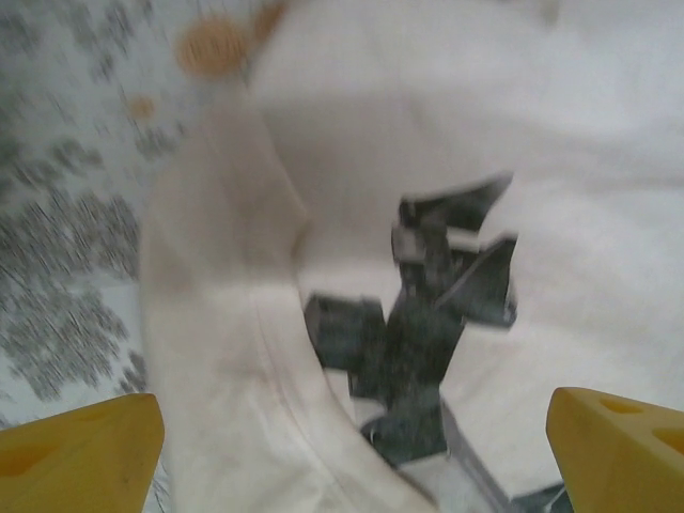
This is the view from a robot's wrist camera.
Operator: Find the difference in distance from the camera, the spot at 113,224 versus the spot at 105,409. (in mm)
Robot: 136mm.
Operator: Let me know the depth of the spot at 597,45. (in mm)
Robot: 230mm.
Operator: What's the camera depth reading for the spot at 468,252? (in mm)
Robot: 209mm.
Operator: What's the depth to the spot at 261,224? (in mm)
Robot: 217mm.
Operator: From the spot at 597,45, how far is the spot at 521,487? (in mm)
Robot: 237mm.
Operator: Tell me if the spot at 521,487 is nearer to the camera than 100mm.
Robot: No.
